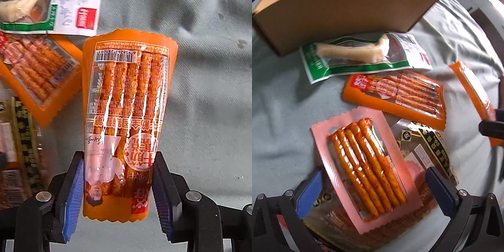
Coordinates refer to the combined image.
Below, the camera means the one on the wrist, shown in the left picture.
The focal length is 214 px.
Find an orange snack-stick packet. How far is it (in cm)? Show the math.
Location: (126, 112)
Edges: (83, 119), (160, 132)
Span in pixels = √((160 - 83)² + (132 - 119)²) = 78 px
Physical span ≈ 3.9 cm
Distance = focal length × physical span / span in pixels = 214 × 3.9 / 78 = 10.7 cm
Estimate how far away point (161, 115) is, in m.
0.104
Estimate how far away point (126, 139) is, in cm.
10.0
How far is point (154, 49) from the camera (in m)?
0.101
